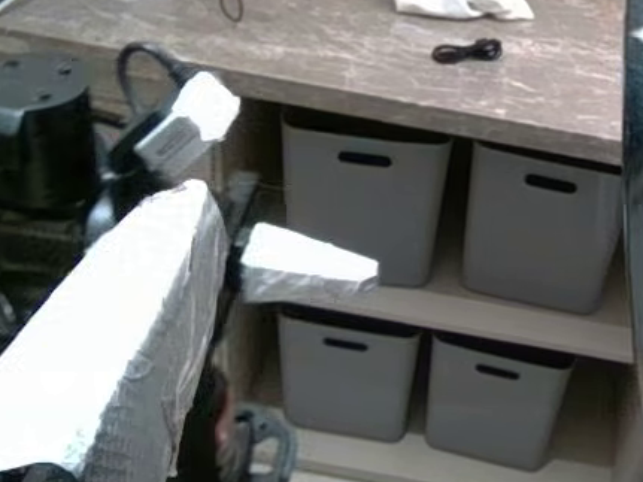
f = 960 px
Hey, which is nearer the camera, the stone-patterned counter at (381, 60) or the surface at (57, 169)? The surface at (57, 169), I think.
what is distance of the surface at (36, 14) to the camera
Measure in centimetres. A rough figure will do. Somewhere near 139 centimetres.
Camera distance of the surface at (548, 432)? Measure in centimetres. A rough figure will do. Close to 174 centimetres.
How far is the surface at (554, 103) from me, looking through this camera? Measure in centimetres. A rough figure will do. Close to 127 centimetres.
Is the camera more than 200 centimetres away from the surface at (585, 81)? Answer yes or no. No.
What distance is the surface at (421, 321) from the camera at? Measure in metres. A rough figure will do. Roughly 1.56 metres from the viewpoint.
